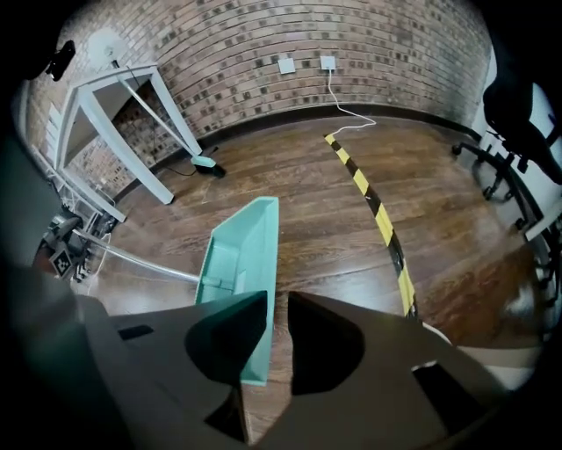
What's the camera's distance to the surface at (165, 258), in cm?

39.6 centimeters

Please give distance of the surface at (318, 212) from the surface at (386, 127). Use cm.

78.0 centimeters

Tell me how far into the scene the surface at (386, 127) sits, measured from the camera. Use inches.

21.7 inches

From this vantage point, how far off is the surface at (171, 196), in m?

0.574 meters

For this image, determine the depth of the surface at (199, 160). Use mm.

546 millimeters

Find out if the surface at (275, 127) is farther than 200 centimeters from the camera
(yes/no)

No

